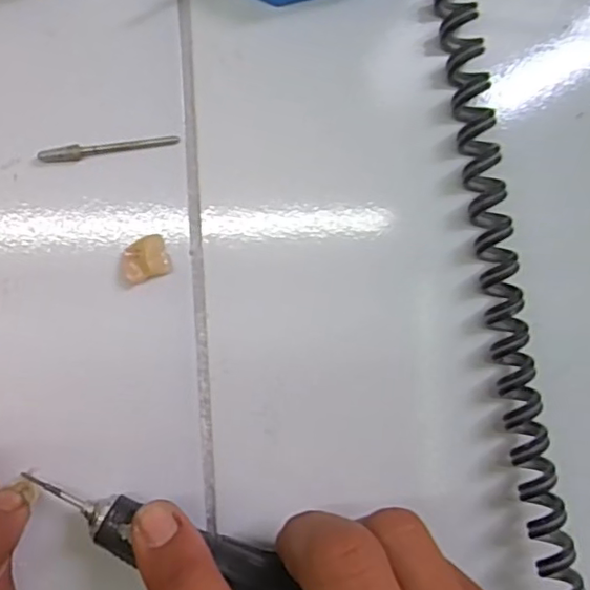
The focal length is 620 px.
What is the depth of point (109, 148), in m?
0.198
